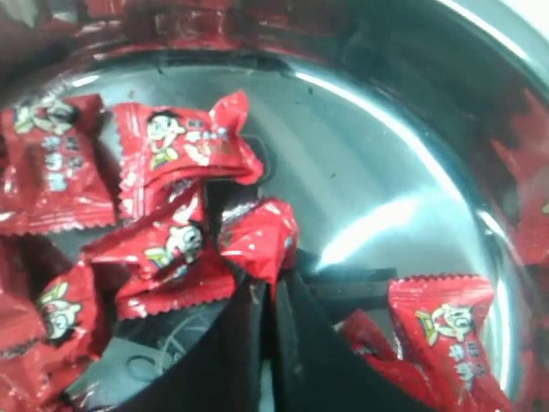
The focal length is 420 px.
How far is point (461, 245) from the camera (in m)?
0.129
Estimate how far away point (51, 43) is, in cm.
10.2
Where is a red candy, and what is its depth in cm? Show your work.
Position in the image: (54, 190)
Opposite edges: (43, 102), (58, 230)
Size in the image = sqrt((58 - 43)^2 + (230 - 102)^2) = 129 px
Real size ≈ 3.3 cm
Distance = focal length * real size / size in the image = 420 * 3.3 / 129 = 10.7 cm
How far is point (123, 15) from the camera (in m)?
0.102
